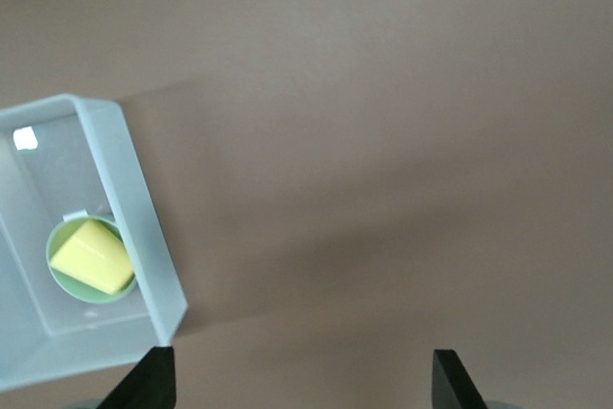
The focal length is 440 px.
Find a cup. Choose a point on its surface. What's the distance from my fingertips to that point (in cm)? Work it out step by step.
Where the fingertips would meet: at (306, 355), depth ≈ 16.4 cm
Cup: at (92, 256), depth ≈ 52.9 cm
Ahead = object depth − fingertip depth = 52.9 − 16.4 = 36.5 cm
Right of the fingertips ≈ -28.3 cm
Down from the fingertips ≈ 1.8 cm
Distance = √(ahead² + right² + down²) = √(36.5² + (-28.3)² + 1.8²) = 46.2 cm
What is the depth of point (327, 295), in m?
0.609
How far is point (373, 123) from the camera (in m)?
0.553
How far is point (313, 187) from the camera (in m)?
0.574
